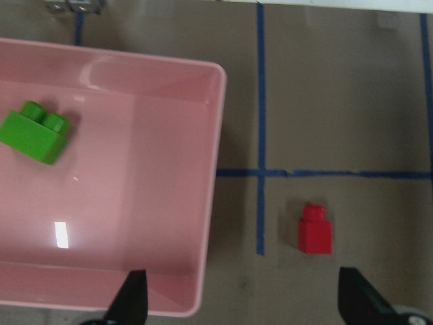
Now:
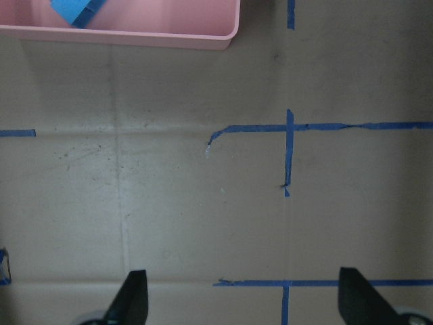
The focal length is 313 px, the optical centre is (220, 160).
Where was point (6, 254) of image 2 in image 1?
out of view
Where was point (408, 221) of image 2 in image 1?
out of view
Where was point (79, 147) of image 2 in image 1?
out of view
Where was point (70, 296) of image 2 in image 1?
out of view
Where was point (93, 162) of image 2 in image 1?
out of view
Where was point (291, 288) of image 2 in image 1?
out of view
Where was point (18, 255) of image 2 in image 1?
out of view
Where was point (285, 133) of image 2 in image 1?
out of view
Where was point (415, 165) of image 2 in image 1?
out of view
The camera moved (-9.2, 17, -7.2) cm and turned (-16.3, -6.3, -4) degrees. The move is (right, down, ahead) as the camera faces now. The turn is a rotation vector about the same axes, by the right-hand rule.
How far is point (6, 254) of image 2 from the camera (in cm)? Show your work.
In image 1: out of view, so can't triangulate
Depth by eye ≈ 49.3 cm
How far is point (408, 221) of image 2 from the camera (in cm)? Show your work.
In image 1: out of view, so can't triangulate
Depth by eye ≈ 46.7 cm
